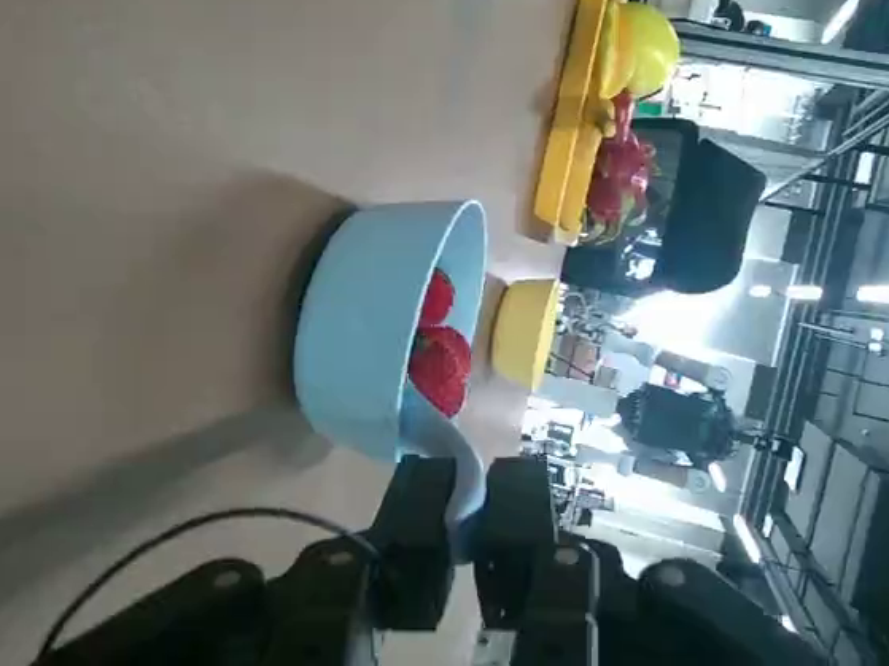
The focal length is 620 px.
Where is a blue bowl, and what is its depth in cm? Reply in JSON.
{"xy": [379, 259], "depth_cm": 21.0}
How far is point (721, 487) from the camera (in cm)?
675.5
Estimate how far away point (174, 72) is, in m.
0.149
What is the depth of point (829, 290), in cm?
671.8
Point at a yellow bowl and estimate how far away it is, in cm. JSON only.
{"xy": [525, 323], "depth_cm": 57.8}
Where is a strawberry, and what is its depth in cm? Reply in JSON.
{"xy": [439, 360], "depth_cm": 25.0}
